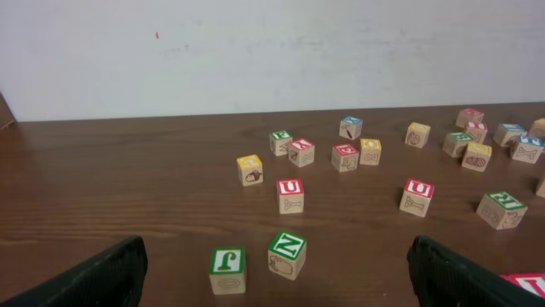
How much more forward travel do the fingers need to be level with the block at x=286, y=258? 11.5 cm
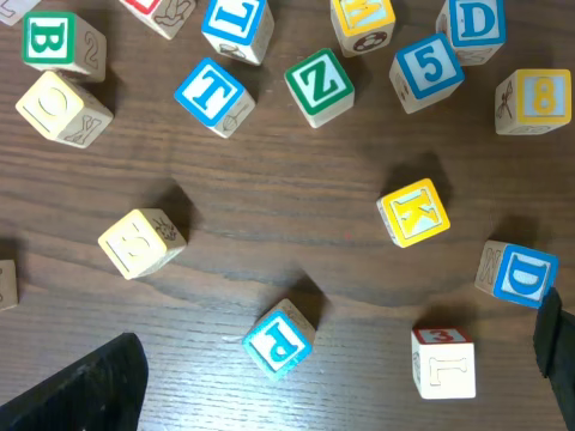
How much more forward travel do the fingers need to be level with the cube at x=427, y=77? 15.4 cm
